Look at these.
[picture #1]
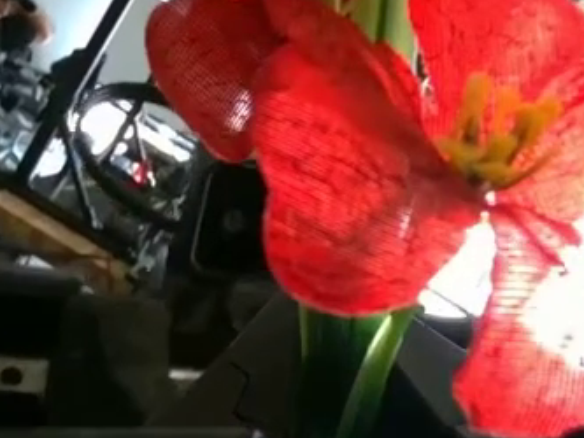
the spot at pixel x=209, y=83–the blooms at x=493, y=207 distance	4.1 cm
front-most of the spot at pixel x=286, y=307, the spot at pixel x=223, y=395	The spot at pixel x=223, y=395
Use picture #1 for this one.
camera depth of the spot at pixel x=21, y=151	163.9 cm
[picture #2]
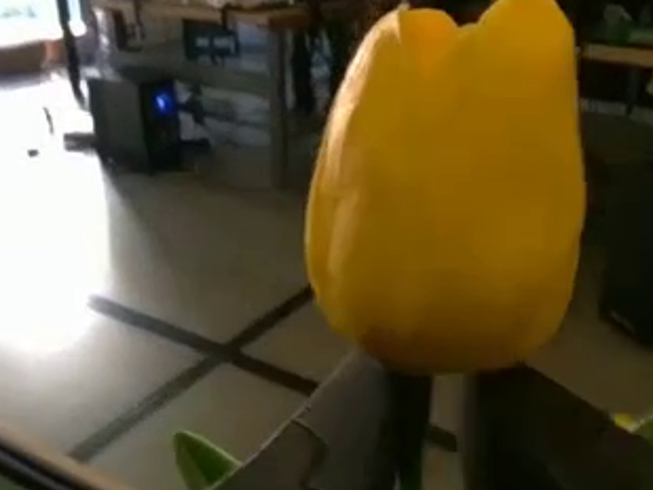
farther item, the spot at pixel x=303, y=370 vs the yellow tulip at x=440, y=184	The spot at pixel x=303, y=370
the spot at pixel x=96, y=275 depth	263.7 cm
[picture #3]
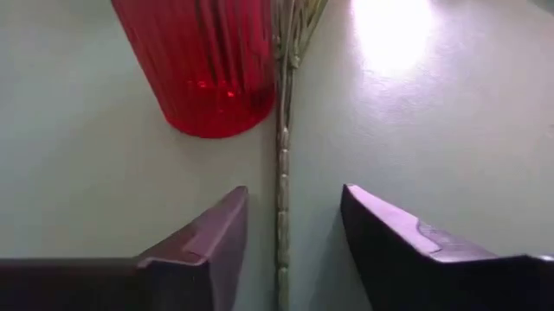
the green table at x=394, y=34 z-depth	15.4 cm
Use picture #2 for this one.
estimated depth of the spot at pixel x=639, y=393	200.9 cm
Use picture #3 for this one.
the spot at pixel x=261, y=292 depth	8.1 cm
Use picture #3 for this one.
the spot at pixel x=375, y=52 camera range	14.4 cm
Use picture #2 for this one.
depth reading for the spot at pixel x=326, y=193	8.9 cm
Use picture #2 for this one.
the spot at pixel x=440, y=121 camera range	8.1 cm
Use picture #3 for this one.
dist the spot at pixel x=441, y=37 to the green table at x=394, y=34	2.4 cm
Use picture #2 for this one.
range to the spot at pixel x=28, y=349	219.8 cm
